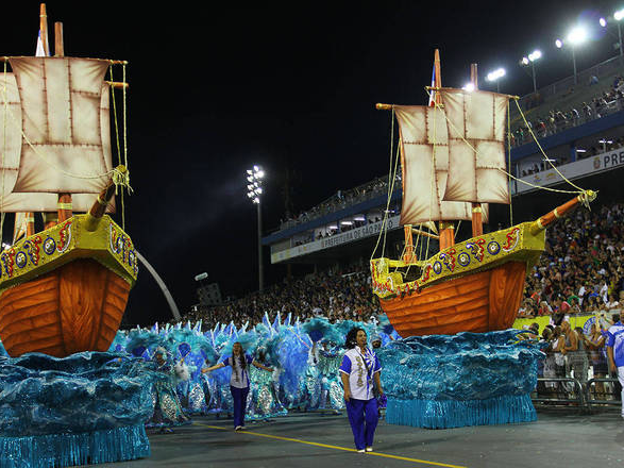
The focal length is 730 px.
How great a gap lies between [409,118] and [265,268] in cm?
3694

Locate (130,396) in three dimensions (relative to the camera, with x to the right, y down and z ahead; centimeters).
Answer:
(-238, 212, 956)

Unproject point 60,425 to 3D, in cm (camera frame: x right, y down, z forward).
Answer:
(-312, 238, 905)

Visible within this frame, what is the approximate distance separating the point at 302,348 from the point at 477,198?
4.95 metres

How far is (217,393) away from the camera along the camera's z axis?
632 inches

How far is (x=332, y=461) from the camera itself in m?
8.48

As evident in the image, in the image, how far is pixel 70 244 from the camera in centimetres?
935

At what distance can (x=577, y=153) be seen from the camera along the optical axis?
27914mm

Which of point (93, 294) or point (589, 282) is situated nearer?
point (93, 294)

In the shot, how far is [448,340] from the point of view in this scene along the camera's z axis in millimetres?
12350

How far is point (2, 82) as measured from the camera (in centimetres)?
1467

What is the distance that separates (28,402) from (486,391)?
23.1 ft

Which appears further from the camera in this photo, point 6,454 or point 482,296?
point 482,296

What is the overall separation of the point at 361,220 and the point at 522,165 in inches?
467

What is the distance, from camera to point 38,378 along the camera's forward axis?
8948 mm

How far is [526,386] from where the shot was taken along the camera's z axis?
40.3 feet

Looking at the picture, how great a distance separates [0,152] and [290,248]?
32.9 meters

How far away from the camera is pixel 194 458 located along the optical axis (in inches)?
361

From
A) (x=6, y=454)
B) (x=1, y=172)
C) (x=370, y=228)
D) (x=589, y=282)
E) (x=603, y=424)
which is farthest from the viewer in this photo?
(x=370, y=228)

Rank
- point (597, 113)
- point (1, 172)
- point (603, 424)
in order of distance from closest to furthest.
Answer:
point (603, 424)
point (1, 172)
point (597, 113)

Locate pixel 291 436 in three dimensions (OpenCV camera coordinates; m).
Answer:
(-0.31, 3.16, 11.39)

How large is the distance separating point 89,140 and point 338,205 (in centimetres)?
3013

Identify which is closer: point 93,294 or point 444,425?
point 93,294
